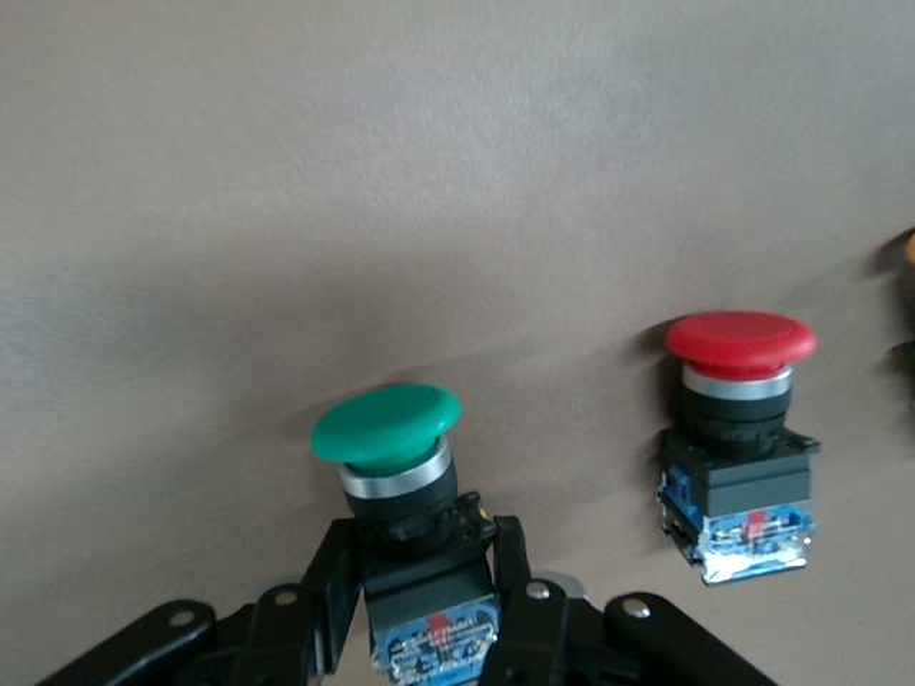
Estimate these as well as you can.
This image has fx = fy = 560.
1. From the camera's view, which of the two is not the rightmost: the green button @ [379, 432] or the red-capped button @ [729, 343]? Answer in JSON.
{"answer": "the green button"}
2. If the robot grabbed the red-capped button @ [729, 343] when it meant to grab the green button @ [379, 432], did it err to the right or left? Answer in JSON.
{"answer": "right"}
